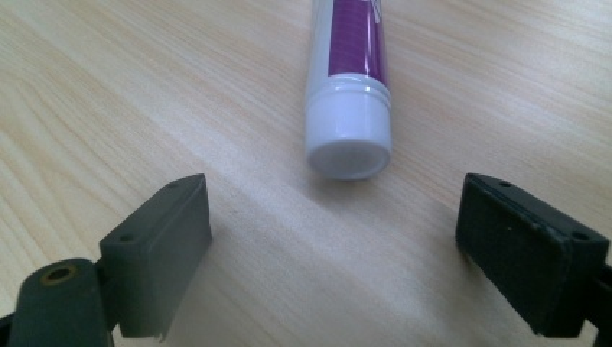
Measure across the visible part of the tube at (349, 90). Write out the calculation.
Real span ≈ 2.5 cm
Opposite edges: (308, 90), (387, 90)
Span in the image = 387 − 308 = 79 px
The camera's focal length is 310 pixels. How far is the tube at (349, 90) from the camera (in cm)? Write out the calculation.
Depth = focal length × real span / span in the image = 310 × 2.5 / 79 = 9.8 cm
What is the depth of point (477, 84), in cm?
13.6
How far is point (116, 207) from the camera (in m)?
0.11
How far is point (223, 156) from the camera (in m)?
0.12
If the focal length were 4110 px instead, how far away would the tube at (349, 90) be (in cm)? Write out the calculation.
Depth = focal length × real span / span in the image = 4110 × 2.5 / 79 = 130.1 cm
